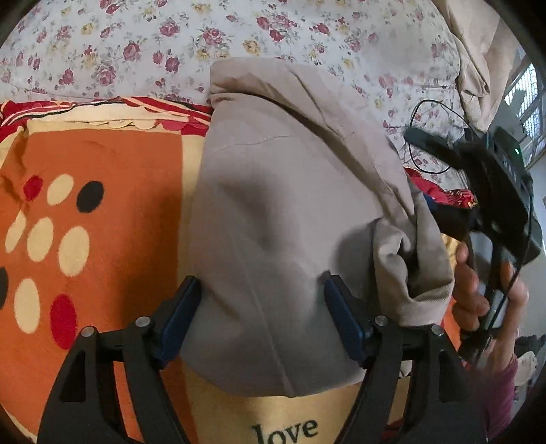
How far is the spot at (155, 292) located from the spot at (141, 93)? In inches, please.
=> 9.9 inches
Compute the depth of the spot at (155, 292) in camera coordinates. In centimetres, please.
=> 11.5 centimetres
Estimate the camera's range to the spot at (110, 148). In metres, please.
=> 0.162 metres
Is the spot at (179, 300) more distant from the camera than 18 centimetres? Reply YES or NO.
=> NO
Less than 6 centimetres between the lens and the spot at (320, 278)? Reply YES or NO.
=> NO
